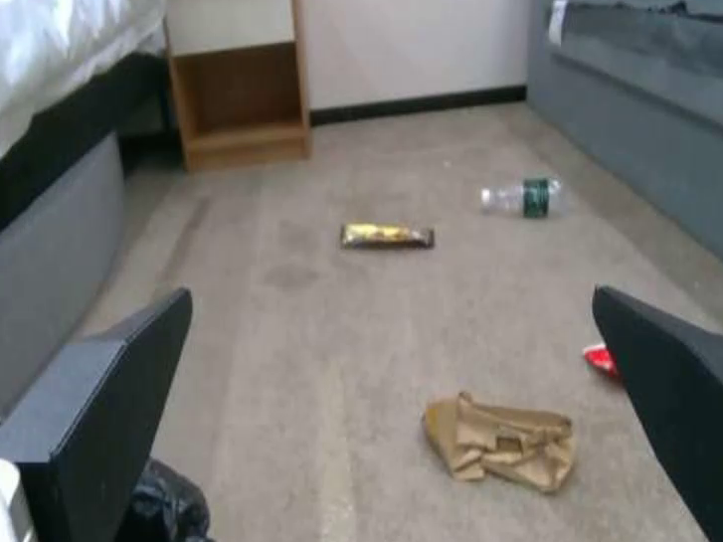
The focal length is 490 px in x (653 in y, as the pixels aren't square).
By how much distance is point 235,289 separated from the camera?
96.4 centimetres

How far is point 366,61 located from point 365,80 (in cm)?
5.0

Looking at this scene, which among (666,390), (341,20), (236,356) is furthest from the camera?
(341,20)

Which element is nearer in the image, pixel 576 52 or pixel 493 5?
pixel 576 52

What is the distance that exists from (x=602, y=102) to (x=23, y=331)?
4.311ft

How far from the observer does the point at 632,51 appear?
108.6 cm

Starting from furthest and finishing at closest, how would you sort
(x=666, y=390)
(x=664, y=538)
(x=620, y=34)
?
(x=620, y=34) > (x=664, y=538) > (x=666, y=390)

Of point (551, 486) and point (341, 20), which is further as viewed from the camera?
point (341, 20)

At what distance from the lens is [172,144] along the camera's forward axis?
1.773 m

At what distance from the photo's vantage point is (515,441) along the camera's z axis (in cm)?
57.7

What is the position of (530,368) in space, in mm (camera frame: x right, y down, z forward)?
(251, 109, 725)

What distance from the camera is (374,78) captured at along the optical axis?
1815mm

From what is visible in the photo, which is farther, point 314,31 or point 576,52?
point 314,31

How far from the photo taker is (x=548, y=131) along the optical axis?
62.16 inches

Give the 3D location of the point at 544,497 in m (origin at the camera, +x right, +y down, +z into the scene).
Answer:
(0.208, 0.194, 0.550)

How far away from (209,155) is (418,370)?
1.062 metres

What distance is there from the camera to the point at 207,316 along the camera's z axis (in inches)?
35.19

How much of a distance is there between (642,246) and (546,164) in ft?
1.370

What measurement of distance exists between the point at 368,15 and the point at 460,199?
2.578ft

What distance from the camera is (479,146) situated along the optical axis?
4.978ft

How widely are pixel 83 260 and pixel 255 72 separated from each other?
96.4 centimetres

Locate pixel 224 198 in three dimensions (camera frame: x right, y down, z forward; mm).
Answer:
(-384, -152, 1359)

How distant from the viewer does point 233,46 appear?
142.9 centimetres
